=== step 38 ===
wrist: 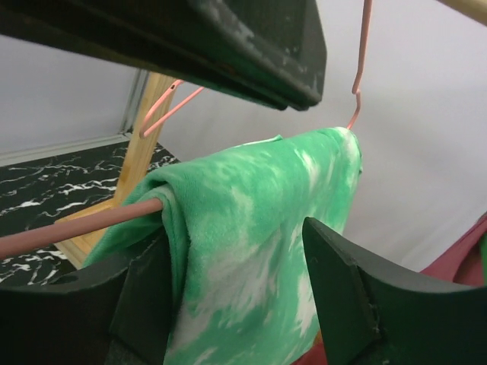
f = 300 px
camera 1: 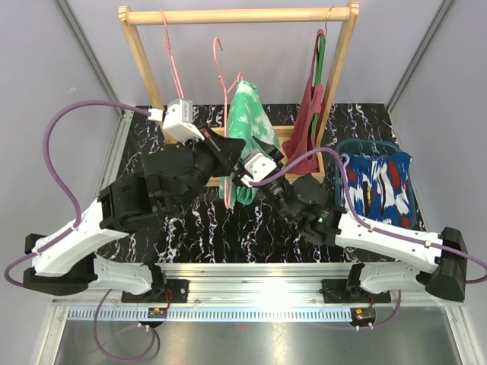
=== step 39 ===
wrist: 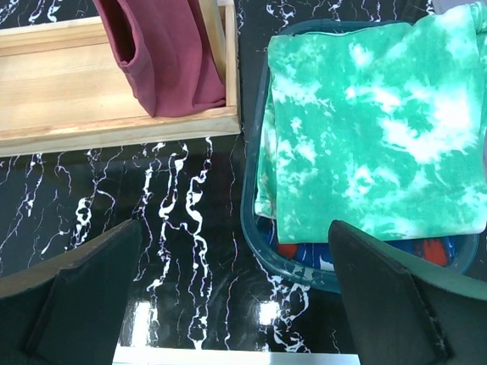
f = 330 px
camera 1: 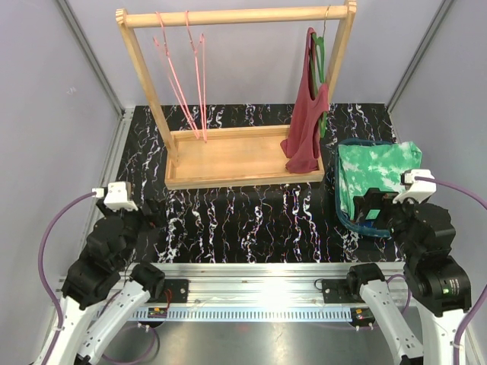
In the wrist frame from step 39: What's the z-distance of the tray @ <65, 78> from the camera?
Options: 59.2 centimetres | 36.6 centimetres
59.2 centimetres
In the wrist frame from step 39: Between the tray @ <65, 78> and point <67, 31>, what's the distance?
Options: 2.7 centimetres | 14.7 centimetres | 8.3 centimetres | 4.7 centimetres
8.3 centimetres
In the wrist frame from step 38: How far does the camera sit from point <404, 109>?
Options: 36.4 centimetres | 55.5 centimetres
55.5 centimetres
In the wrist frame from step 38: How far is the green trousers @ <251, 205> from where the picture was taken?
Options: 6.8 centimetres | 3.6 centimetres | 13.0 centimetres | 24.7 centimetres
13.0 centimetres
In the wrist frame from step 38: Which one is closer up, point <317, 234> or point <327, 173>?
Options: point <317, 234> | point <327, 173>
point <317, 234>
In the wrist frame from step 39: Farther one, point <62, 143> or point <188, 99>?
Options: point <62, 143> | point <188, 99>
point <62, 143>
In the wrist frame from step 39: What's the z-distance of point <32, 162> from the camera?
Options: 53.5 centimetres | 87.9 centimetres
53.5 centimetres
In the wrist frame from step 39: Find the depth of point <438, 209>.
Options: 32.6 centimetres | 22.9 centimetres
32.6 centimetres
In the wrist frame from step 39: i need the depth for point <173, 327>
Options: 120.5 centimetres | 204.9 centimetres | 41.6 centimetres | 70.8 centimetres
41.6 centimetres
